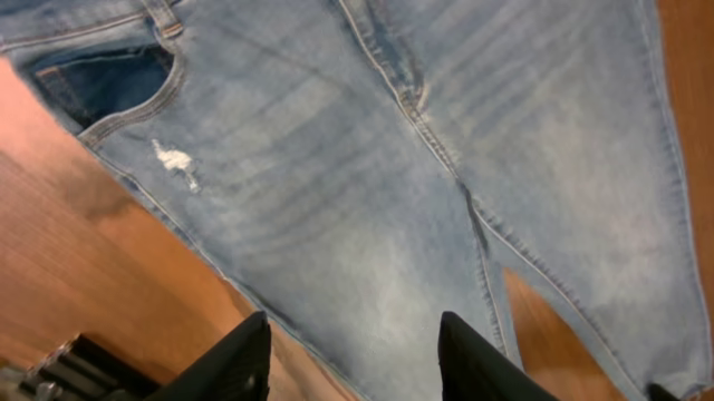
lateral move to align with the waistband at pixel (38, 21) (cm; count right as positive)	-19.3
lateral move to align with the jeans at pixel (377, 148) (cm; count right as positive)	1.7
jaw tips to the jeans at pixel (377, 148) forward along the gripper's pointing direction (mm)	216
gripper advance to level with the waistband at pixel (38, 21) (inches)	6.8
